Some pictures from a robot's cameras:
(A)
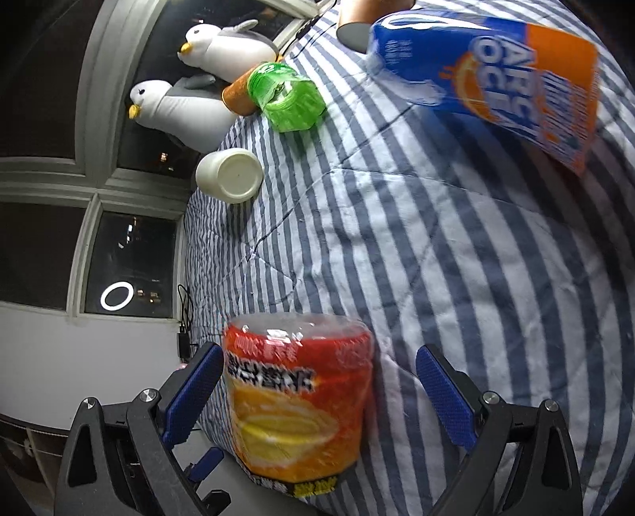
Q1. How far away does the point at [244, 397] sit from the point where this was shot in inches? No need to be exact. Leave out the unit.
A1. 4

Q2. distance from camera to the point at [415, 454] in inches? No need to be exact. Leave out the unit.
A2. 4

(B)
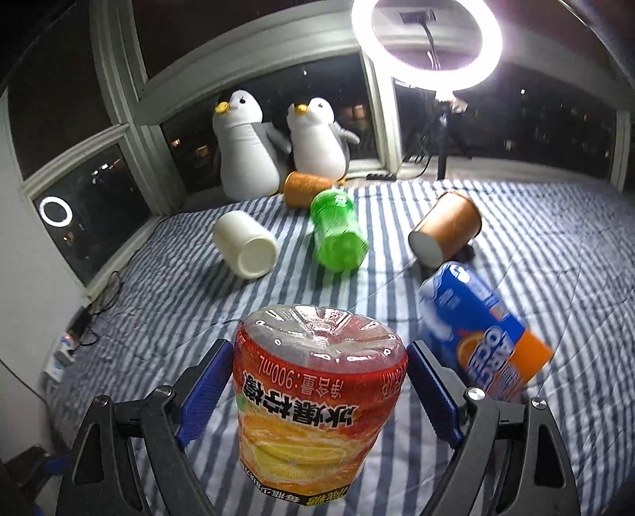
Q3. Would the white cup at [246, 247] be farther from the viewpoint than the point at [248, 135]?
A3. no

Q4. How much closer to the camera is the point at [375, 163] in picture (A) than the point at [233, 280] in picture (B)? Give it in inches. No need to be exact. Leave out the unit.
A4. 7

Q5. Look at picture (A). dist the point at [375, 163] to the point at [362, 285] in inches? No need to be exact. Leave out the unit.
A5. 3

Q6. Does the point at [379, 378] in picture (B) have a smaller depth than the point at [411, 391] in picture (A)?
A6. yes

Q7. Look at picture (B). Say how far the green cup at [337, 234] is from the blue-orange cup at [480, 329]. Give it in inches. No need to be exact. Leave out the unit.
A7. 7

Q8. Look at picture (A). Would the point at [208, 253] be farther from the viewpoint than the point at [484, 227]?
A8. yes

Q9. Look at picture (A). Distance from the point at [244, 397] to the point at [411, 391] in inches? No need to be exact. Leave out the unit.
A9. 4

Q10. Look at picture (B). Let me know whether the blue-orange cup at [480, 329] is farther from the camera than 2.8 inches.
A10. yes

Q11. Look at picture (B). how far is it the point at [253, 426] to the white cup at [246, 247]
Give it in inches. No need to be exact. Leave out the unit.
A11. 10

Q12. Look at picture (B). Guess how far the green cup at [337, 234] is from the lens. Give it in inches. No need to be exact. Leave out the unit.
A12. 11

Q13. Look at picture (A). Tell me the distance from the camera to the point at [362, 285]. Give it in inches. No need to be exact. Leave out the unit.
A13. 6

